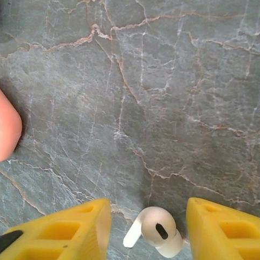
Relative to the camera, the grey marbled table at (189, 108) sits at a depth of 86 mm.
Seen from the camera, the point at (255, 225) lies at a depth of 64 mm.
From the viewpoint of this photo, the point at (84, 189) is 128 mm away.
